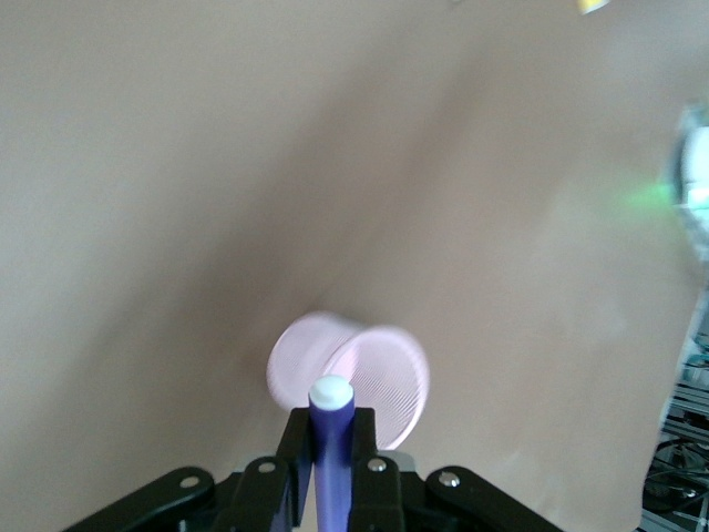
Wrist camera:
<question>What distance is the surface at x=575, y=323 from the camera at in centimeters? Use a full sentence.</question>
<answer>Looking through the camera, the surface at x=575, y=323 is about 57.2 centimetres away.</answer>
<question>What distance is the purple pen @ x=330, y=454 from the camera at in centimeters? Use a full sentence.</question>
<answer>Looking through the camera, the purple pen @ x=330, y=454 is about 14.7 centimetres away.</answer>
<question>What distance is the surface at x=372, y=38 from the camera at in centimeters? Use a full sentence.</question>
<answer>Looking through the camera, the surface at x=372, y=38 is about 38.9 centimetres away.</answer>
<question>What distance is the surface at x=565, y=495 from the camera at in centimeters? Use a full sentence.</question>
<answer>Looking through the camera, the surface at x=565, y=495 is about 57.9 centimetres away.</answer>
